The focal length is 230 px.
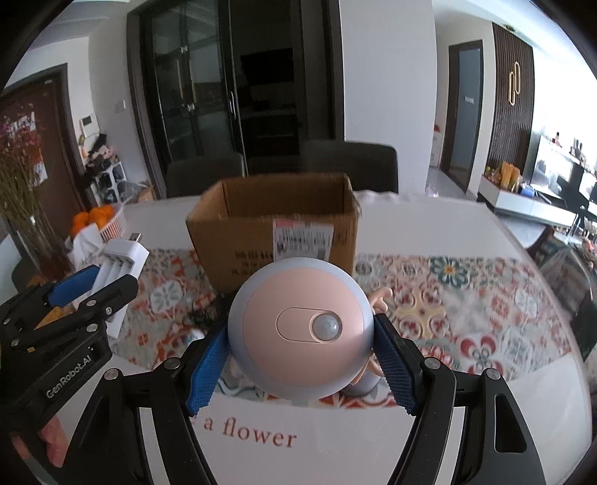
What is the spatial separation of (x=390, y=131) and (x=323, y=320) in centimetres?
151.4

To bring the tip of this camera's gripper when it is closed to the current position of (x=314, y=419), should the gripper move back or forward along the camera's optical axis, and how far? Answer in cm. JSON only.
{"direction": "forward", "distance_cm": 9.8}

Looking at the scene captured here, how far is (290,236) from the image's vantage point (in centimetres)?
28.8

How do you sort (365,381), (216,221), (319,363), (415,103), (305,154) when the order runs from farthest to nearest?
1. (415,103)
2. (305,154)
3. (216,221)
4. (365,381)
5. (319,363)

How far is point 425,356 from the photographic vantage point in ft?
0.901

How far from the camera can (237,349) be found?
3.69 inches

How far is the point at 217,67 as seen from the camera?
3.667 feet

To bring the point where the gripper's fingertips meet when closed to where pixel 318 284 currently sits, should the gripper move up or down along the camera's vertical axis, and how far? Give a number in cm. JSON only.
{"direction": "up", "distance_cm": 2.4}

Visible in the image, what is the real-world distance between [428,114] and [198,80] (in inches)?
63.26

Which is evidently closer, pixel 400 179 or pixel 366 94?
pixel 366 94

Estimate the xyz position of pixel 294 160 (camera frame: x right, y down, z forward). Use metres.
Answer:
(-0.100, -1.425, 3.199)

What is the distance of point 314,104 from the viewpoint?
1.360 meters

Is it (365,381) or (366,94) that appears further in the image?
(366,94)

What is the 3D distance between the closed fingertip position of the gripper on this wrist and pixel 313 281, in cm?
3.7

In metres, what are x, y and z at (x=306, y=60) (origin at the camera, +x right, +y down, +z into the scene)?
(0.035, -1.343, 1.147)

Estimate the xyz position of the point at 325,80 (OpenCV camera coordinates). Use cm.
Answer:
(16.3, -120.3, 122.8)

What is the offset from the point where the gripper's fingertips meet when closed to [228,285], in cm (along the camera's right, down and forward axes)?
(-12.3, 1.1, 24.1)

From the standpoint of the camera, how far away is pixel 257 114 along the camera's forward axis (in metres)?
2.762

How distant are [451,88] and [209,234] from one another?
394.9 cm

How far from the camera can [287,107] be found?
8.798 ft

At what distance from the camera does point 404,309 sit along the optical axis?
34.2 centimetres

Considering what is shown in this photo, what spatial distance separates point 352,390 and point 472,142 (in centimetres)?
401.6

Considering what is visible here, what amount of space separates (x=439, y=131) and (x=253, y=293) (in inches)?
155.77

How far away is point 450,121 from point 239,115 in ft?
10.390

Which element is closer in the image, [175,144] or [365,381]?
[365,381]

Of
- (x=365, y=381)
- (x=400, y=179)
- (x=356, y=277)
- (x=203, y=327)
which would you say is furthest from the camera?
(x=400, y=179)

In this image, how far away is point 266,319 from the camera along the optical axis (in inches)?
3.70
